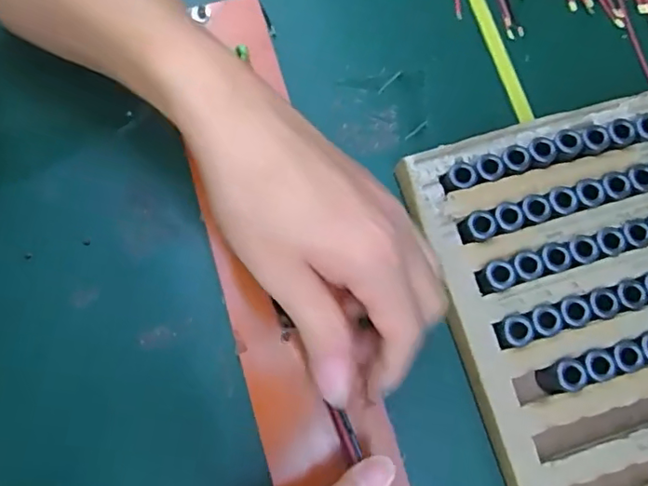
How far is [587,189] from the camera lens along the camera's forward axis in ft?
1.096

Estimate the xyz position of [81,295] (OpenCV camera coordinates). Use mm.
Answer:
(-146, 32, 338)

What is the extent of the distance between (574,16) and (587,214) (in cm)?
16.0

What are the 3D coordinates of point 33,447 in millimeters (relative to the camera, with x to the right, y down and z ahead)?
(-163, 115, 317)

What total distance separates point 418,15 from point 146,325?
0.910 ft

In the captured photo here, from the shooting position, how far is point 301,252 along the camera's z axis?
0.237 meters

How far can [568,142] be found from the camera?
34.0 cm

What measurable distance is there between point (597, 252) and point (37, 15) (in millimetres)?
328

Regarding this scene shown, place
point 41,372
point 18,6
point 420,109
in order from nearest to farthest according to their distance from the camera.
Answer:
point 18,6 < point 41,372 < point 420,109

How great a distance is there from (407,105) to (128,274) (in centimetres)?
21.0

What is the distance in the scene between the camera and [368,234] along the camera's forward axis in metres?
0.233

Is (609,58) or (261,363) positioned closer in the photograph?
(261,363)

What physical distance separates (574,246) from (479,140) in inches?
3.39

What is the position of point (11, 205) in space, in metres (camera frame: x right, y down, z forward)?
(-0.194, -0.023, 0.351)

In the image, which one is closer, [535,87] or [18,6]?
[18,6]

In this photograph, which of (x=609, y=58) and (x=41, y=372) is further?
(x=609, y=58)

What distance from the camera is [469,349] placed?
0.317m

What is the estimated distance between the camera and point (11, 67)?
377mm

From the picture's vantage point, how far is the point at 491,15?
0.396 m

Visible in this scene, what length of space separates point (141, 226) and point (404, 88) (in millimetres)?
195

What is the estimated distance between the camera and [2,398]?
12.72 inches

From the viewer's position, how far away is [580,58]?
15.30 inches

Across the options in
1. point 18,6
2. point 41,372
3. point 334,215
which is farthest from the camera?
point 41,372
